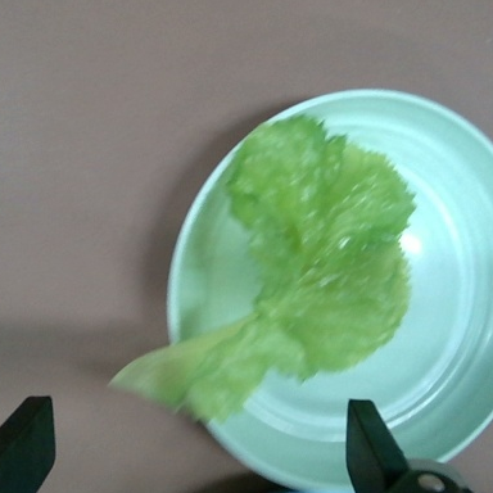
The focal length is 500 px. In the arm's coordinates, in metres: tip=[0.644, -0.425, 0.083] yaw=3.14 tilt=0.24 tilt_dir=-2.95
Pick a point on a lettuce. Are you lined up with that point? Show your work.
Lettuce: at (330, 259)
Going straight down, the gripper lands at: (179, 378)
Gap right in the picture ≈ 0.077 m
Gap up in the picture ≈ 0.048 m
Picture right, in the arm's axes = (cos(yaw), sin(yaw)) = (cos(3.14), sin(3.14)) = (-1.000, 0.002)
Picture up, in the arm's axes = (-sin(yaw), cos(yaw)) = (-0.002, -1.000)
Move = gap right × picture right + gap up × picture up = 0.077 × (-1.000, 0.002) + 0.048 × (-0.002, -1.000) = (-0.077, -0.048) m
Target = tip + move = (0.644, -0.425) + (-0.077, -0.048) = (0.567, -0.473) m
Length of the move = √((-0.077)² + (-0.048)²) = 0.091 m
Lined up (within 0.02 m)? 0.091 ≥ 0.02, so no
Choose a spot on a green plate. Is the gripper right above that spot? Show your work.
Green plate: at (484, 248)
Going straight down, the gripper lands at: (179, 378)
Gap right in the picture ≈ 0.169 m
Gap up in the picture ≈ 0.050 m
Picture right, in the arm's axes = (cos(yaw), sin(yaw)) = (cos(3.14), sin(3.14)) = (-1.000, 0.002)
Picture up, in the arm's axes = (-sin(yaw), cos(yaw)) = (-0.002, -1.000)
Move = gap right × picture right + gap up × picture up = 0.169 × (-1.000, 0.002) + 0.050 × (-0.002, -1.000) = (-0.169, -0.050) m
Target = tip + move = (0.644, -0.425) + (-0.169, -0.050) = (0.475, -0.475) m
Length of the move = √((-0.169)² + (-0.050)²) = 0.176 m
Lined up (within 0.02 m)? 0.176 ≥ 0.02, so no
